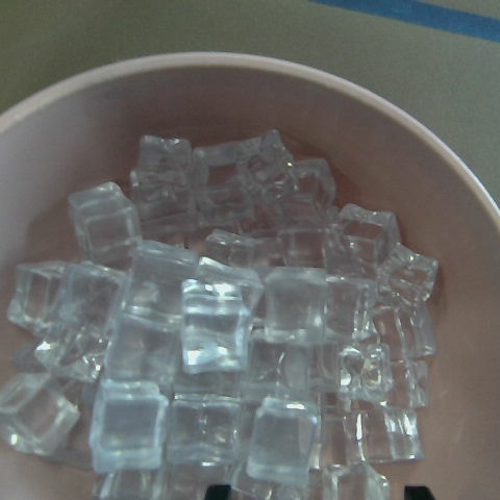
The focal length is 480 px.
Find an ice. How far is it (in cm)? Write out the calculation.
Position in the image: (30, 411)
Edges: (6, 383), (58, 445)
Span in pixels = √((58 − 6)² + (445 − 383)²) = 81 px
True span ≈ 3.0 cm
Depth = focal length × true span / span in pixels = 480 × 3.0 / 81 = 17.8 cm
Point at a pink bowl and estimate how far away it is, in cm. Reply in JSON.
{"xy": [68, 140], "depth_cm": 14.8}
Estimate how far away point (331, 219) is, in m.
0.19
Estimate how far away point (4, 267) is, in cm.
17.6
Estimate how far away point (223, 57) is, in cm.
12.7
